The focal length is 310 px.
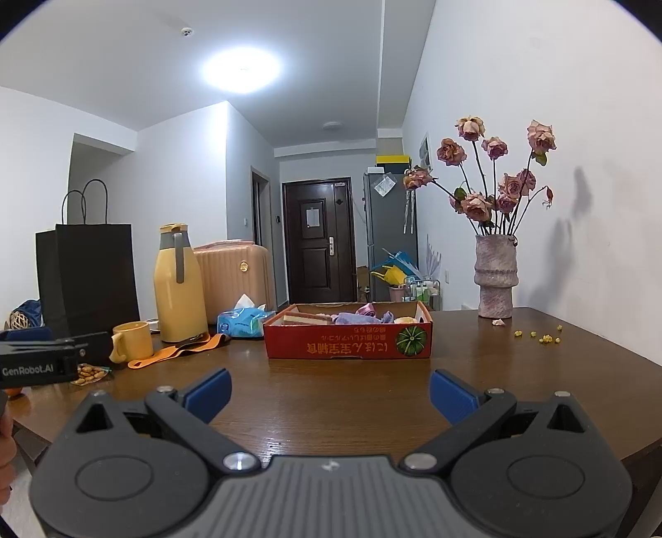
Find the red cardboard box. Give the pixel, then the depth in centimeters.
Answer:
(348,346), 57.1 centimeters

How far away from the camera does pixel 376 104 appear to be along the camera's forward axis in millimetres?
3149

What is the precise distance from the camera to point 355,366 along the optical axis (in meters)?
0.538

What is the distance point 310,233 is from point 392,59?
333.2cm

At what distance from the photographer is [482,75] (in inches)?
37.88

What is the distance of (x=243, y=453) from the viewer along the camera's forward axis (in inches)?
2.30

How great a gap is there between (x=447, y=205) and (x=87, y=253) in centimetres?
203.0

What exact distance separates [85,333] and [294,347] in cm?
46.6

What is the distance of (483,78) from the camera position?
0.964 metres

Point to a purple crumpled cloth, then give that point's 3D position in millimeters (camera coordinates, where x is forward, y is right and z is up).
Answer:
(364, 318), at (612, 64, -39)

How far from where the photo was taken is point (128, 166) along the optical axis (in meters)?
2.931

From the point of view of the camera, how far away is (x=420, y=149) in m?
2.445

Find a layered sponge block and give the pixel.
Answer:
[306,320]

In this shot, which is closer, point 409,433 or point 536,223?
point 409,433

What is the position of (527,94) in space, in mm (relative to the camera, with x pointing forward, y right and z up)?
(688, 638, 666)

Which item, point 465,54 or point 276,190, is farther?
point 276,190

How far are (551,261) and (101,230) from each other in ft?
4.025

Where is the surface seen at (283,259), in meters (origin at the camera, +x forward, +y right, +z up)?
(5.042, -0.822, 0.641)

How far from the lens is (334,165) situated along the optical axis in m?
4.813
